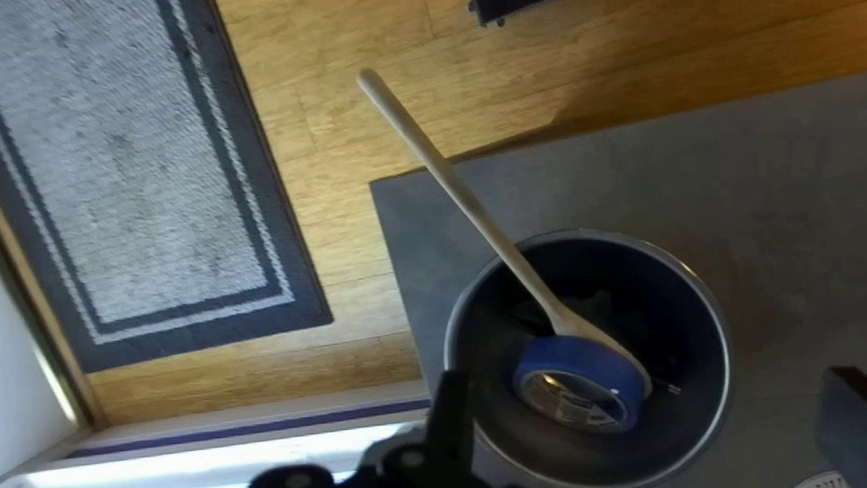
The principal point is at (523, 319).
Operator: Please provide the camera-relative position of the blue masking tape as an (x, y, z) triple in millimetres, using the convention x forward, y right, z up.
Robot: (443, 36, -42)
